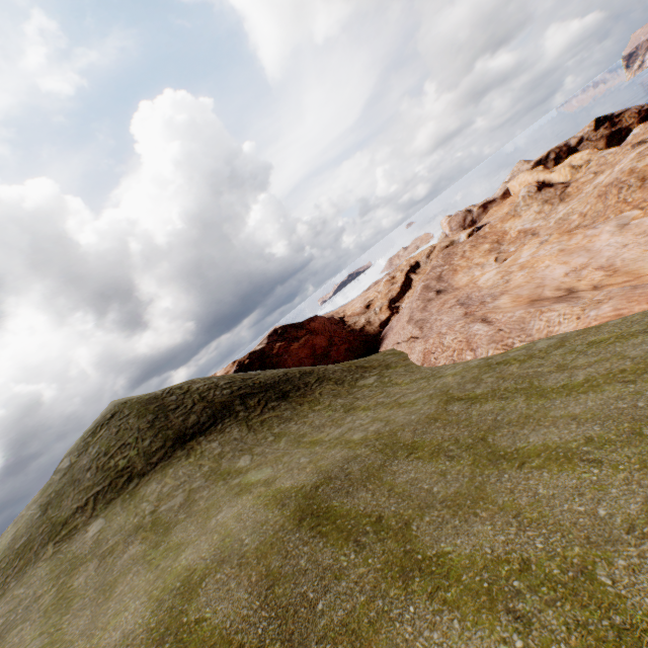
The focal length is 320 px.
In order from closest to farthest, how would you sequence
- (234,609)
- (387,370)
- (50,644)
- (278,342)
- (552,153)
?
(234,609), (50,644), (387,370), (278,342), (552,153)

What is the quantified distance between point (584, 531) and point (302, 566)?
4519 mm

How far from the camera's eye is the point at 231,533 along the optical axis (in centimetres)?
834

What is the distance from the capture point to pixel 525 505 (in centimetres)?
530

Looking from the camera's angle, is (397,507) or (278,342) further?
(278,342)

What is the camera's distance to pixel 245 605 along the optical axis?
5.61 m

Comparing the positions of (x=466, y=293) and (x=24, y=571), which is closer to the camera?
(x=24, y=571)

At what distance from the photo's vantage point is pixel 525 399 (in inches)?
357

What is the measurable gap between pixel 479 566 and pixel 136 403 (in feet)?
75.3

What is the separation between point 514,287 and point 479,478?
656 inches

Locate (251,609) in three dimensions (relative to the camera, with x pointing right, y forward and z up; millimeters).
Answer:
(-1226, 5488, -4828)

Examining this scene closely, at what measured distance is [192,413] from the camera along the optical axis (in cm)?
2005

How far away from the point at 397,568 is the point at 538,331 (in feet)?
40.6

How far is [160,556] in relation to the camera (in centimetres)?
999

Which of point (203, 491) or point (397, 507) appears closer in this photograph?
point (397, 507)

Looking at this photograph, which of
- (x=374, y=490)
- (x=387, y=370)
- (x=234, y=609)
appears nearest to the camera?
(x=234, y=609)

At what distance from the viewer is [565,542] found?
430cm

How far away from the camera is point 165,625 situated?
5949 mm

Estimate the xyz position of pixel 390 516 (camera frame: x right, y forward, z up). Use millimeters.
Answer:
(1366, 6676, -3974)

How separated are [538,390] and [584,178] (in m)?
37.2

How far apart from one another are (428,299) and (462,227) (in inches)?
2051

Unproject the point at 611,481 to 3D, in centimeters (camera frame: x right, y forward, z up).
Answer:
(433, 489, -238)

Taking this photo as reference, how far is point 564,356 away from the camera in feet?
34.9
